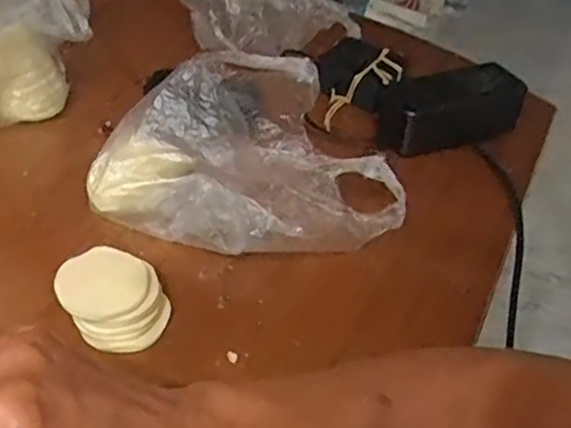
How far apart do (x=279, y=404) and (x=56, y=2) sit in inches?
16.44

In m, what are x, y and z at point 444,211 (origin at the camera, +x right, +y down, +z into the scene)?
(0.145, -0.003, 0.592)

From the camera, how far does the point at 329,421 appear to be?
27.1 centimetres

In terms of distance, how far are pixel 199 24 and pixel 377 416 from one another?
516mm

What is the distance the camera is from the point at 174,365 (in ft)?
1.269

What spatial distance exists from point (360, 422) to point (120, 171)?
285 millimetres

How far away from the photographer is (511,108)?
0.664 m

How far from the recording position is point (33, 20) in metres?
0.529

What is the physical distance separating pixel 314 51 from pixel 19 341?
55.7 centimetres

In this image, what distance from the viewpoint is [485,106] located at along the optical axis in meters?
0.669

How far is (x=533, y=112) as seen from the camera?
675 mm

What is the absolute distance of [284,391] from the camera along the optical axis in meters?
0.277

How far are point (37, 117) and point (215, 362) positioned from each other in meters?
0.320

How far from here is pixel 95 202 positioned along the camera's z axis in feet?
1.577

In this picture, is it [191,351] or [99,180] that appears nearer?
[191,351]

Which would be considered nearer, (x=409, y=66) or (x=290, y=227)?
(x=290, y=227)

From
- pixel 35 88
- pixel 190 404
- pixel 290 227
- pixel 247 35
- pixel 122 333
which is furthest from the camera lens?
pixel 247 35

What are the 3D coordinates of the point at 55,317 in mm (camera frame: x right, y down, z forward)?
(-148, 66, 400)

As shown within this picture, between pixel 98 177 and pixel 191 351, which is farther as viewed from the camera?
pixel 98 177

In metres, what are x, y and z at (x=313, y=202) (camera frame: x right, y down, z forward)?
(0.022, -0.009, 0.506)

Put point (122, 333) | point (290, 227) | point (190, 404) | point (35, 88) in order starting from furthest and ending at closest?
point (35, 88)
point (290, 227)
point (122, 333)
point (190, 404)

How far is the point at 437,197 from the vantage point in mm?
584

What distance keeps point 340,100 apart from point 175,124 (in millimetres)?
231
